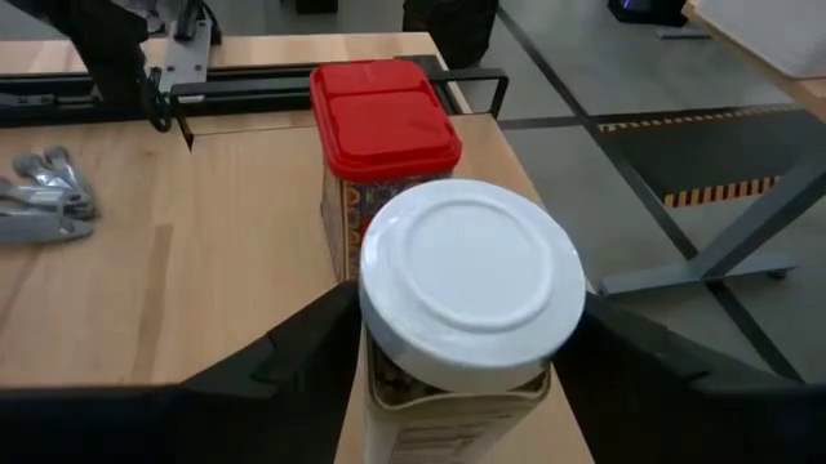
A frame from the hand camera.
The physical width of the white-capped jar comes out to 4.4 cm.
